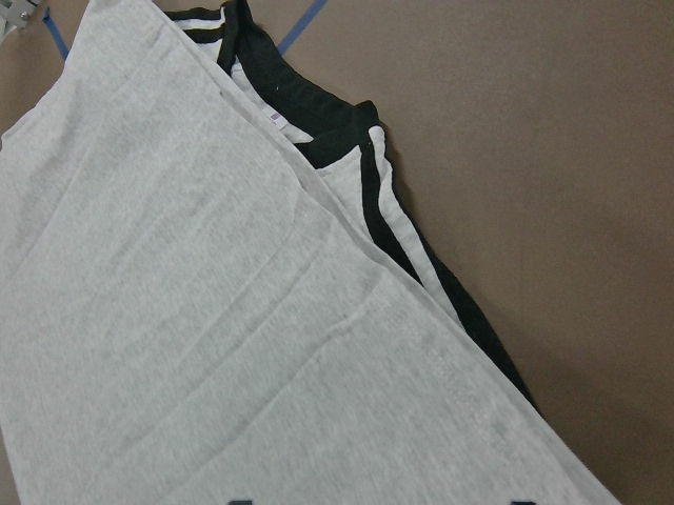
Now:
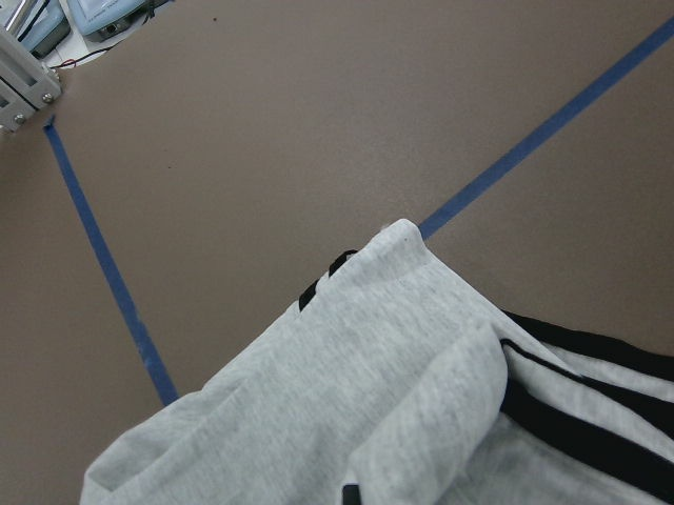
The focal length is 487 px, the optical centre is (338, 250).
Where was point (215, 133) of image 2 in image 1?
out of view
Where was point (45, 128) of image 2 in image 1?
[44, 19]
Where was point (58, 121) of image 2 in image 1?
[51, 11]
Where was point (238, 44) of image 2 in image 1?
out of view
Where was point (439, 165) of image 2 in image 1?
out of view
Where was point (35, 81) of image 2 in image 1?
out of view
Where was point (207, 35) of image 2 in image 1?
out of view
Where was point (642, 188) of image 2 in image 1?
out of view
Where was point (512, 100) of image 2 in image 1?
out of view
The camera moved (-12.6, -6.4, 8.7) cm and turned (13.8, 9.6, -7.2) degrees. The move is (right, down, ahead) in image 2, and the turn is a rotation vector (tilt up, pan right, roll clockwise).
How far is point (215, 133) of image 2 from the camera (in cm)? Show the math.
In image 1: out of view, so can't triangulate
Depth ≈ 37.7 cm
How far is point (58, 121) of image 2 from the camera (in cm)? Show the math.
In image 1: (51, 11)
Lens distortion: small
Corrected for the turn = (51, 11) rotated by (-13.8, -9.6, 7.2) degrees = (-9, 87)
Disparity in x = -9 - 58 = -67 px
Pixels from centre = -9 - 338 = -347 px
Depth = (focal length × move right - pixels from centre × move ahead) / disparity = (487 × (-12.6) - (-347) × 8.7) / (-67) = (-6136.2 - (-3018.9)) / (-67) = -3117.3 / (-67) = 46.5 cm
